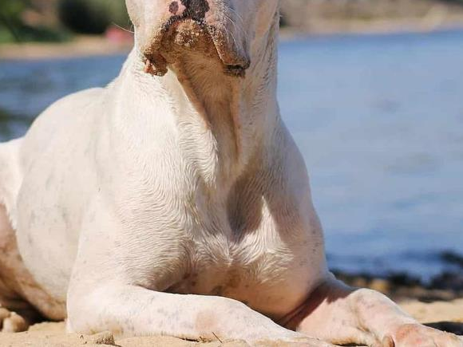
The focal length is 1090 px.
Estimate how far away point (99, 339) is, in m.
3.43
